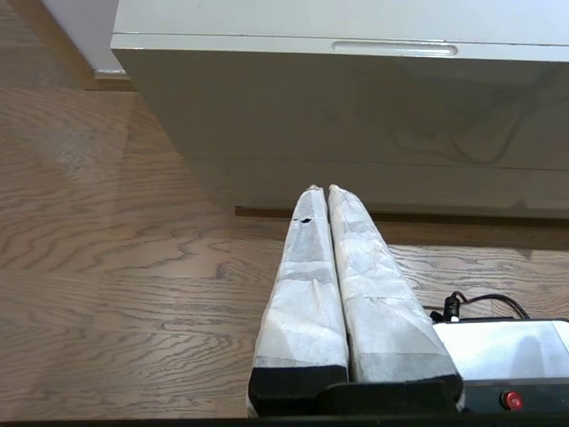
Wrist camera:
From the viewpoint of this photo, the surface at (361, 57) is 383 mm away.
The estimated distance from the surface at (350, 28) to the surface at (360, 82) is 57 mm.
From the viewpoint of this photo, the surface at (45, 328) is 912 mm away.
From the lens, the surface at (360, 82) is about 419 mm away.
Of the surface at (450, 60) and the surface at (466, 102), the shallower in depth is the surface at (450, 60).
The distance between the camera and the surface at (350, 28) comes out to 384 mm.
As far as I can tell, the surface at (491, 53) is 374 mm from the camera.
